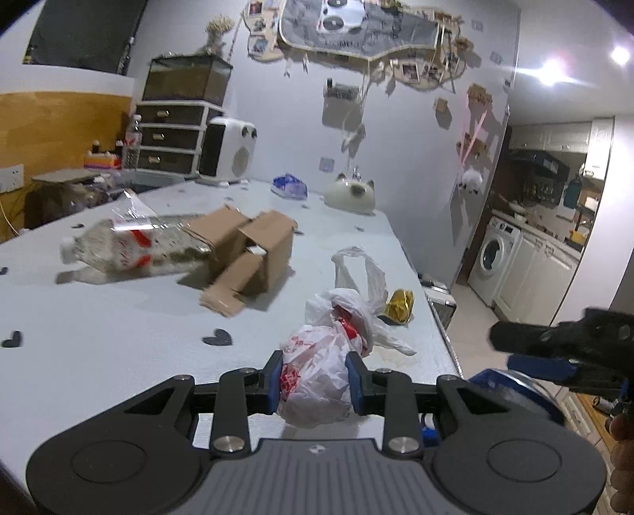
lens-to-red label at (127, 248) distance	11.6 inches.
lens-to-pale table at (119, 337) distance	8.6 inches.
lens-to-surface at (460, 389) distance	3.4 inches.
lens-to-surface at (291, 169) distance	44.2 inches.
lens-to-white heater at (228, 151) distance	33.4 inches.
